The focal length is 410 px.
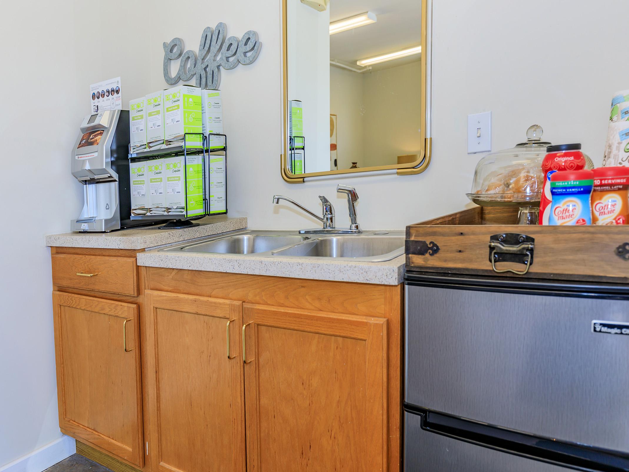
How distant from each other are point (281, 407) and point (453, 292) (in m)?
0.58

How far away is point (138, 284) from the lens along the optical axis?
4.69ft

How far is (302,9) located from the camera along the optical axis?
174 centimetres

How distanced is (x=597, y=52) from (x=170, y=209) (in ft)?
5.03

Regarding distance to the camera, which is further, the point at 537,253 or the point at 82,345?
the point at 82,345

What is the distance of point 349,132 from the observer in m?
1.65

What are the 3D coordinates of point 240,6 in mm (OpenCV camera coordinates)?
(-348, -1071, 1886)

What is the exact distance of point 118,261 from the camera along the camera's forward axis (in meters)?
1.46

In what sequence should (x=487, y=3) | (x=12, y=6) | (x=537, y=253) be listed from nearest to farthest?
(x=537, y=253), (x=487, y=3), (x=12, y=6)

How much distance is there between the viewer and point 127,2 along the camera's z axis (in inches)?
83.3

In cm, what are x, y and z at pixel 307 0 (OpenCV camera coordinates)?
(-3, -100, 172)

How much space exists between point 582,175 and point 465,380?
1.60ft

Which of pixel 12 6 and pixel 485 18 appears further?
pixel 12 6

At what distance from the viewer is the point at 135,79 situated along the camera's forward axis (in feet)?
7.09

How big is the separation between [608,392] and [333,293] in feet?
1.90

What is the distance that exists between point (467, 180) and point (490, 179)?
0.24 metres

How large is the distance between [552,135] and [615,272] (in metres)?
0.68

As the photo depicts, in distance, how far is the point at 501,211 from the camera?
126cm

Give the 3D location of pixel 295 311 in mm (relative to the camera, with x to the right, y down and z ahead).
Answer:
(-51, 203, 1085)

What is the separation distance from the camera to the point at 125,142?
1.77 meters

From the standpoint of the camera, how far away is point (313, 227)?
5.84ft

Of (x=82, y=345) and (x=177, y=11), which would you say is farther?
(x=177, y=11)

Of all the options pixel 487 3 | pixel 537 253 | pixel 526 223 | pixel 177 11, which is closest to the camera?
pixel 537 253
